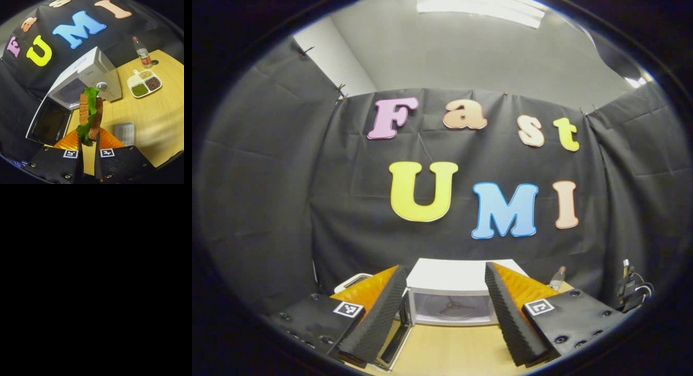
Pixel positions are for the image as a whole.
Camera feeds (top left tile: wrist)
camera to the door located at (48, 122) distance pls
Measure in cm. Answer: 42.2
camera to the microwave oven located at (92, 71) distance pls
Measure in cm. Answer: 29.0
camera to the surface at (154, 93) distance pls
Measure in cm. Answer: 28.3
